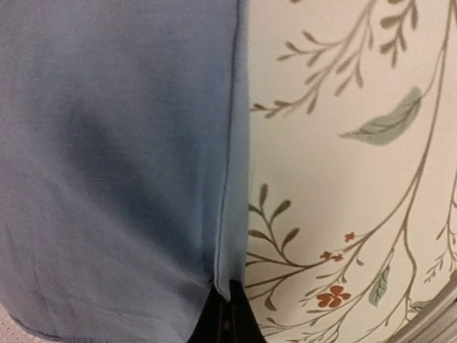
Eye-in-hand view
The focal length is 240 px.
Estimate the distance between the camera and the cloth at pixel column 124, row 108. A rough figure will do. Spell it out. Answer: sixty-four millimetres
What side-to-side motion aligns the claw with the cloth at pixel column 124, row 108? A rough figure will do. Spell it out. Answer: left by twenty-nine millimetres
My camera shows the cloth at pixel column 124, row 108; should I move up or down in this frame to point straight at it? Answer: up
